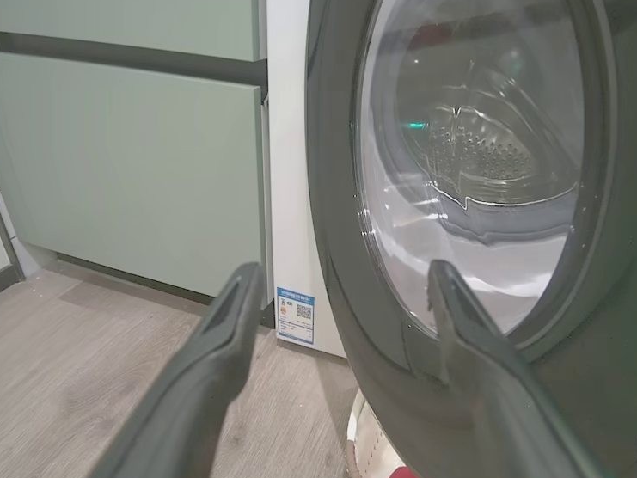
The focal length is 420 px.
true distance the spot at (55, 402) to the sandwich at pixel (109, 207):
no sandwich in view
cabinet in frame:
yes
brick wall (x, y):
not in this picture
